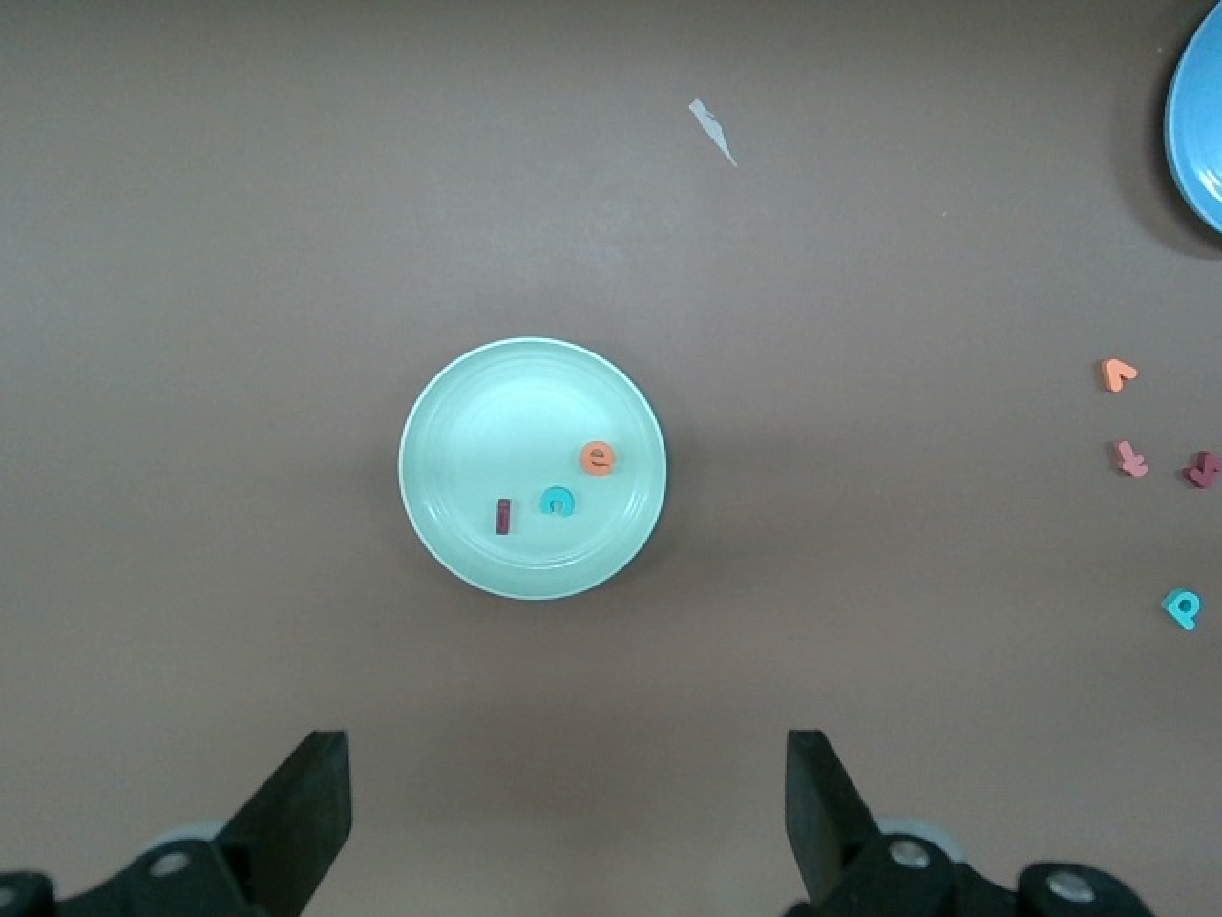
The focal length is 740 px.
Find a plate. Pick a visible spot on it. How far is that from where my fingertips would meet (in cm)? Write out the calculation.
Where the fingertips would meet: at (570, 746), depth: about 16.4 cm
Plate: at (503, 428), depth: about 56.3 cm
Ahead = object depth - fingertip depth = 56.3 - 16.4 = 39.9 cm
Right of the fingertips: about -7.6 cm
Down from the fingertips: about -9.1 cm
Straight-line distance = sqrt(ahead^2 + right^2 + down^2) = sqrt(39.9^2 + (-7.6)^2 + (-9.1)^2) = 41.6 cm
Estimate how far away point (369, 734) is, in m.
0.609
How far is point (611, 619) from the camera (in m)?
0.597
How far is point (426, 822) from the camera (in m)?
0.625
